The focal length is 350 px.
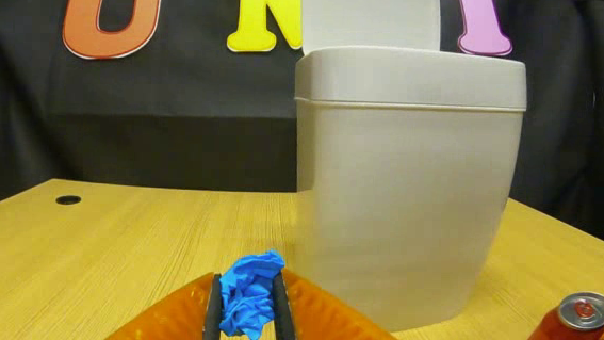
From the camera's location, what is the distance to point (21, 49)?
56.1cm

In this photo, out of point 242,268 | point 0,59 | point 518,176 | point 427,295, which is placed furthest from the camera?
point 518,176

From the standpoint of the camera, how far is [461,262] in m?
0.253

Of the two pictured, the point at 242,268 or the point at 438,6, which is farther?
the point at 438,6

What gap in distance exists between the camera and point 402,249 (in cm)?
24.1

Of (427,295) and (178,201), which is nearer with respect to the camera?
(427,295)

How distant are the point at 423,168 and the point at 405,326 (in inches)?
6.94

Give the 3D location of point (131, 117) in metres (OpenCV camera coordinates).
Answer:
(-0.367, -0.124, 0.660)

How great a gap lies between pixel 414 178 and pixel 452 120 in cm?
5.0

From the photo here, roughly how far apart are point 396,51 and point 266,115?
0.533m

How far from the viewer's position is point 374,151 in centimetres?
21.3

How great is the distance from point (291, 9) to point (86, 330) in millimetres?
739

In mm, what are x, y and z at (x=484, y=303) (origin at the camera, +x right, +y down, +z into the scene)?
(204, 168, 307)

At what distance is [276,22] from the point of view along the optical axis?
67.3 cm

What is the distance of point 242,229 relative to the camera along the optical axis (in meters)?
0.495

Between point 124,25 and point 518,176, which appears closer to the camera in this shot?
point 124,25

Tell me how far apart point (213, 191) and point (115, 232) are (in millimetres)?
256

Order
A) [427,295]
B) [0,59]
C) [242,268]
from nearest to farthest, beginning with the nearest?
1. [242,268]
2. [427,295]
3. [0,59]

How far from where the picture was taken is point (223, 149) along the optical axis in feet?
2.297

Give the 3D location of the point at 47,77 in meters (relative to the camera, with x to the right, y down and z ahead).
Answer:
(-0.597, -0.238, 0.609)

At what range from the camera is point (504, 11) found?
69.1 centimetres

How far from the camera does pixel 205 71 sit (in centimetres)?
67.2

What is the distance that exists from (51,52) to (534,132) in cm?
123.5
